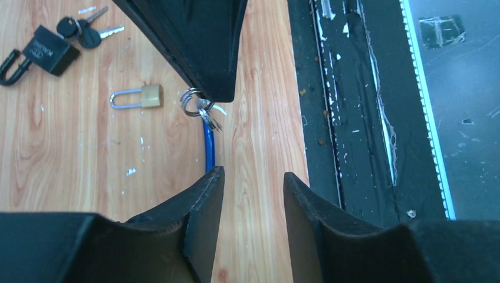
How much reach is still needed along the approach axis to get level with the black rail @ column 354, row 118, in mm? around 158 millimetres
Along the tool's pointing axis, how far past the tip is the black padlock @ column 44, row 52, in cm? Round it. around 22 centimetres
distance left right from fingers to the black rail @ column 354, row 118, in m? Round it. 0.13 metres to the right
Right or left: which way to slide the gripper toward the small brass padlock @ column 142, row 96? left
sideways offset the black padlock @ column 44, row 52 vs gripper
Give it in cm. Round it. 28 centimetres to the left
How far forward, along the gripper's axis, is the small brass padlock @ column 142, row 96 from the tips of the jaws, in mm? around 177 millimetres
